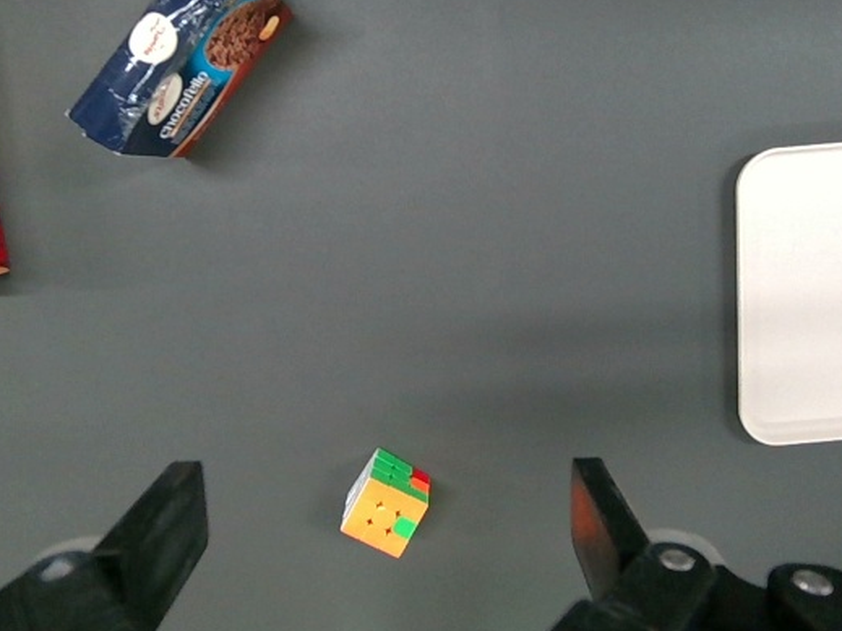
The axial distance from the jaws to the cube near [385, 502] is 13.0 in.
